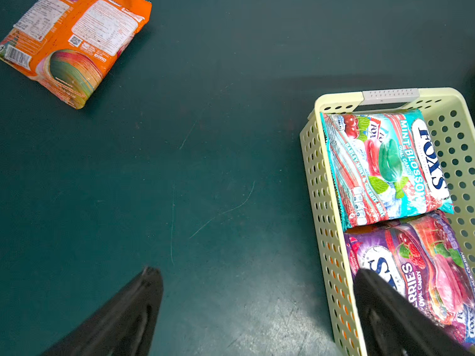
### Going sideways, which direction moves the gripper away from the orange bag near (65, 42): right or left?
right

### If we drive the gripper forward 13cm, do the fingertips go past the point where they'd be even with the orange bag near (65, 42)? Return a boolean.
false

